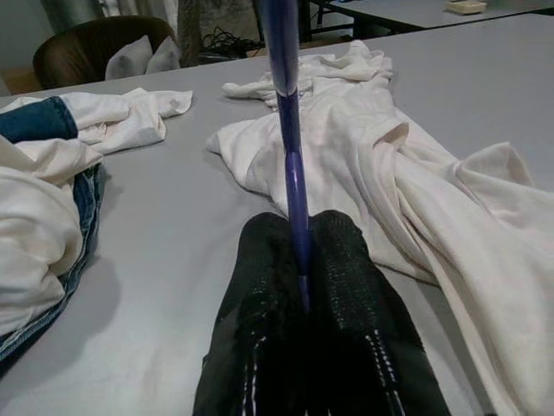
The estimated depth of point <98, 139> from the camera is 40.9 centimeters.
The estimated depth of point <243, 132> from the camera is 34.8 centimeters.
The estimated depth of the long white garment at pixel <381, 147> from the camera is 24.3 centimeters.
The estimated depth of point <361, 250> from the camera is 7.7 centimeters.
The estimated depth of point <222, 103> from the camera is 49.2 centimeters.
The estimated depth of point <499, 197> from the camera is 20.1 centimeters.
In this image, point <67, 361> is behind point <516, 342> by roughly 4.1 centimeters.
